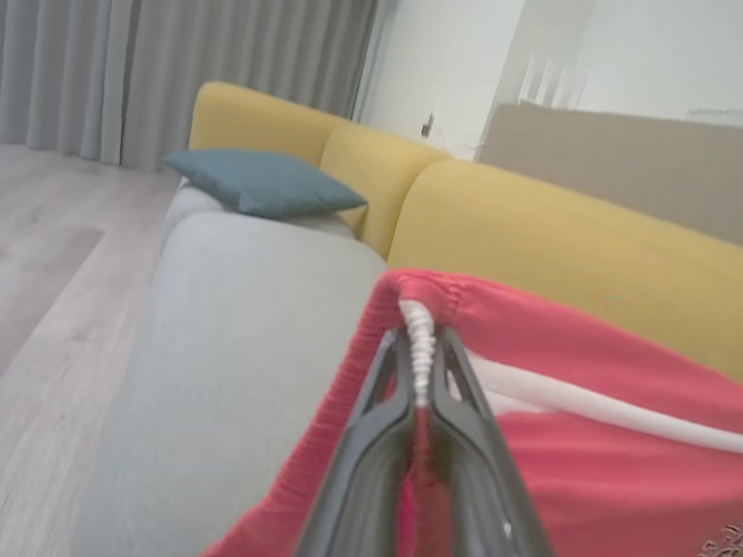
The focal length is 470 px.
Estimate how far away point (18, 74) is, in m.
2.612
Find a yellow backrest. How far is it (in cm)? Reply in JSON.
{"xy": [715, 300], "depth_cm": 56.4}
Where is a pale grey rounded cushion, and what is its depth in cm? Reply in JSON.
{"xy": [260, 288], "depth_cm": 83.3}
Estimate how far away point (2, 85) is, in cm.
256.8
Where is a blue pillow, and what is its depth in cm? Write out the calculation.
Position in the image: (260, 181)
Edges: (188, 178), (354, 192)
Size in pixels = sqrt((354 - 188)^2 + (192 - 178)^2) = 167 px
Actual size: about 51.3 cm
Depth = focal length * actual size / size in pixels = 470 * 51.3 / 167 = 144.4 cm
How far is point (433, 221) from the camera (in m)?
1.247
